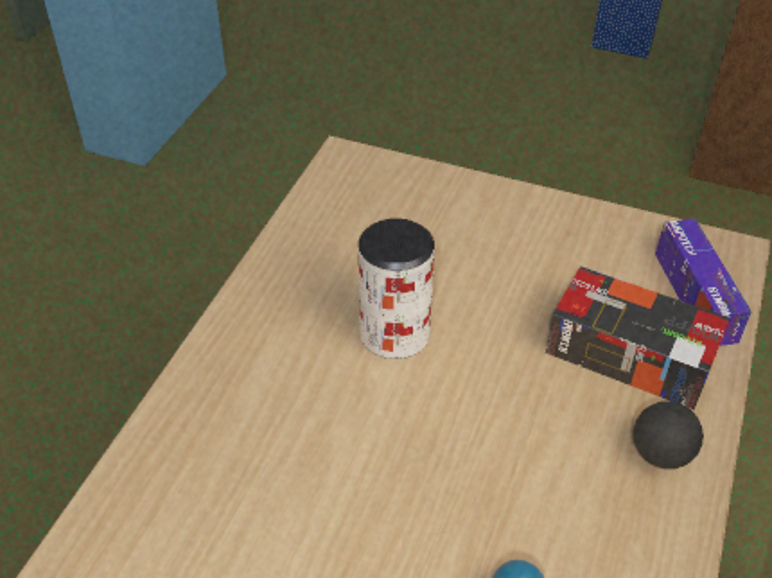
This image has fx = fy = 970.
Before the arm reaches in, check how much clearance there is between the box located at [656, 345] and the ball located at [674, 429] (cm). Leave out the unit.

3.2

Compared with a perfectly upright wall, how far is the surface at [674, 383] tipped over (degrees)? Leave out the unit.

0

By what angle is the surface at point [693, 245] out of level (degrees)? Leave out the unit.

0

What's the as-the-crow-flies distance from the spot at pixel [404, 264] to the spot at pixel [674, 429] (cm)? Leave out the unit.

25.8

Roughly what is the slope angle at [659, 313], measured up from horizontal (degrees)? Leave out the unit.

0

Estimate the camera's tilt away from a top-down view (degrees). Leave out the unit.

45

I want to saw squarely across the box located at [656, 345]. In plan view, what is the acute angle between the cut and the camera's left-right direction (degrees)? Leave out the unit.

62

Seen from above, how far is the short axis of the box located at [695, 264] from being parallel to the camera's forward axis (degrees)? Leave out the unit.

80

